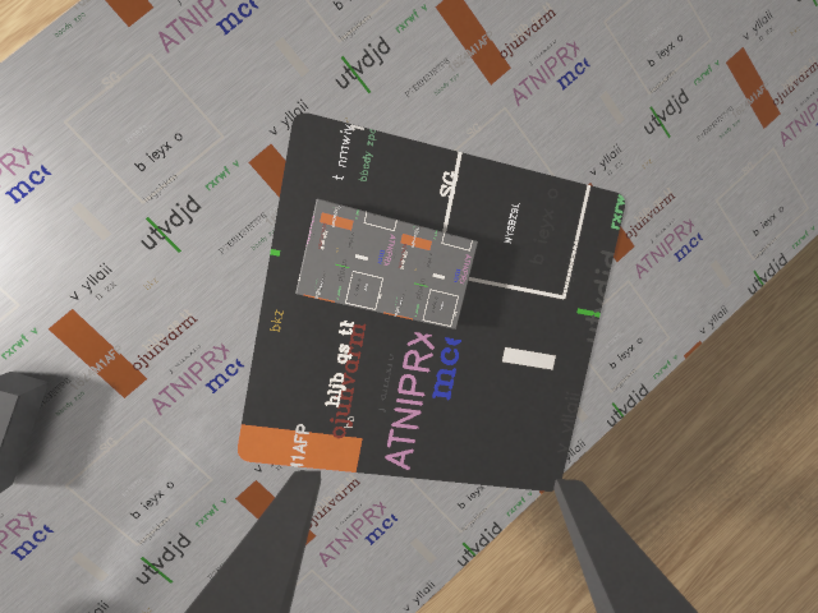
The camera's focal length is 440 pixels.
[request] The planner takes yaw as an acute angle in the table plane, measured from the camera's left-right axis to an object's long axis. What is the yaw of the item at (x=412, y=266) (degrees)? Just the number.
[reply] 14
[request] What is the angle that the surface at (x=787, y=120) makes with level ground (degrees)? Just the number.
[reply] 0
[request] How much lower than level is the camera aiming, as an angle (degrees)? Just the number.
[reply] 78
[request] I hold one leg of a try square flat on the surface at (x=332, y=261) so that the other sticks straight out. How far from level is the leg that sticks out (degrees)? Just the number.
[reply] 90
